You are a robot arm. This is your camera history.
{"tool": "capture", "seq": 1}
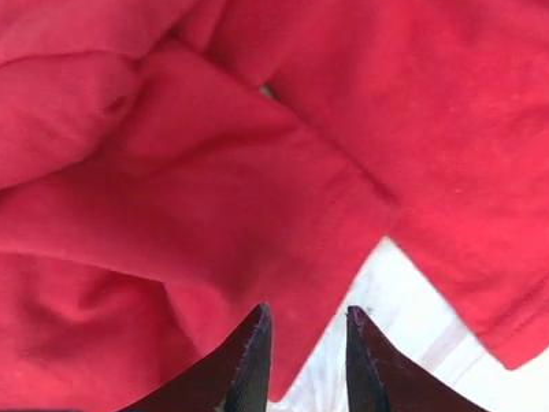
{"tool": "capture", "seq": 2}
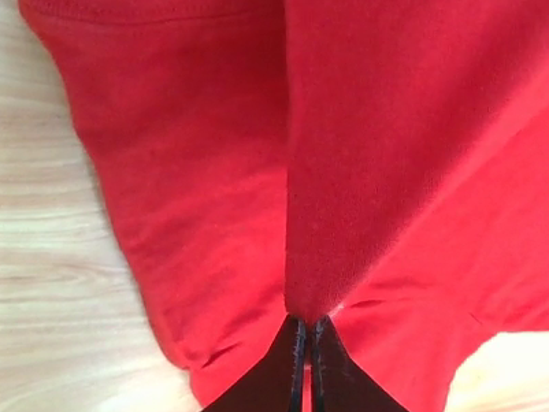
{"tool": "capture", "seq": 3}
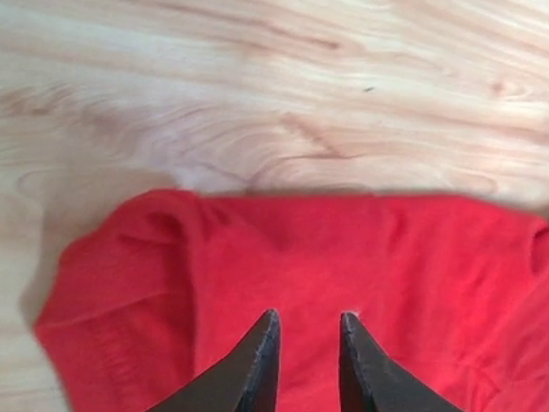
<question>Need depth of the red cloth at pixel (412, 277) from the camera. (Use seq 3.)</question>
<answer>The distance between the lens and the red cloth at pixel (412, 277) is 26.2 cm.</answer>
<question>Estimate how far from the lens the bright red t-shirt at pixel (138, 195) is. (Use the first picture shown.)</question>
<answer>Looking through the camera, the bright red t-shirt at pixel (138, 195) is about 15.8 cm away.</answer>
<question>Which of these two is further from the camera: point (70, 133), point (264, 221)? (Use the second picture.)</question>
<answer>Of the pair point (70, 133) and point (264, 221), the one farther out is point (264, 221).</answer>
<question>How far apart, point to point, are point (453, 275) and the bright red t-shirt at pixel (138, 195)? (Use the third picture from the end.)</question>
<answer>As the crow flies, point (453, 275) to the bright red t-shirt at pixel (138, 195) is 10.8 cm.</answer>
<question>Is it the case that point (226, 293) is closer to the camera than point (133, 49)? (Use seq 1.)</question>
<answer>no</answer>
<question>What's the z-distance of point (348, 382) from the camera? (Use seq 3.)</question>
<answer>Along the camera's viewing axis, point (348, 382) is 10.2 cm out.</answer>
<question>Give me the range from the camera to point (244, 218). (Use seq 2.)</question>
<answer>From where the picture was taken, point (244, 218) is about 22.1 cm away.</answer>
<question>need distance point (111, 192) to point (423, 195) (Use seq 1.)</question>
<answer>The distance from point (111, 192) to point (423, 195) is 9.7 cm.</answer>
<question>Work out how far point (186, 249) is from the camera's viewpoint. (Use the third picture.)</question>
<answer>Point (186, 249) appears at a camera distance of 18.8 cm.</answer>
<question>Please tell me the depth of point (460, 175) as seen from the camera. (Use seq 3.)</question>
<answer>Point (460, 175) sits 27.0 cm from the camera.</answer>
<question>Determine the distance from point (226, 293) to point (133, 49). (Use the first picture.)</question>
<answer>Point (226, 293) and point (133, 49) sit about 7.0 cm from each other.</answer>
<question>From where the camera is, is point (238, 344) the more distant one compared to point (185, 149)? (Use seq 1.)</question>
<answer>no</answer>
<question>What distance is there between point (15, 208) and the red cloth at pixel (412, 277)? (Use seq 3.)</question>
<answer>Point (15, 208) and the red cloth at pixel (412, 277) sit about 17.8 cm from each other.</answer>
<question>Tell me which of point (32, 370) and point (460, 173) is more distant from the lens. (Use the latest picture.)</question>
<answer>Checking point (32, 370) against point (460, 173), the farther from the camera turns out to be point (460, 173).</answer>
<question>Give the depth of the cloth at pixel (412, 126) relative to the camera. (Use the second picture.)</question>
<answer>The distance from the camera to the cloth at pixel (412, 126) is 21.0 cm.</answer>
